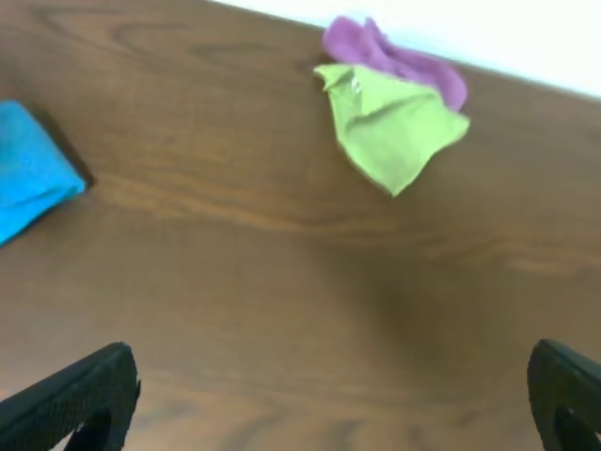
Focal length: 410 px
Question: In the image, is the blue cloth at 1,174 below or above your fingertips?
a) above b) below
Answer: a)

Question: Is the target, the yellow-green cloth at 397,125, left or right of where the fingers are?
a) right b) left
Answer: a)

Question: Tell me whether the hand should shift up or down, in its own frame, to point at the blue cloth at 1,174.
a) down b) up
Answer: a)

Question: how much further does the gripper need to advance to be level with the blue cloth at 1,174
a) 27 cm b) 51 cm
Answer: a)

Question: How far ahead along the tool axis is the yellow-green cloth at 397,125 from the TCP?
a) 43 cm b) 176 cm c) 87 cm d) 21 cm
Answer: a)

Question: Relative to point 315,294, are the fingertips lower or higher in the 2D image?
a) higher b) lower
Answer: b)

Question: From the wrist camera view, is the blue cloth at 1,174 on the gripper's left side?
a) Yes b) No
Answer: a)

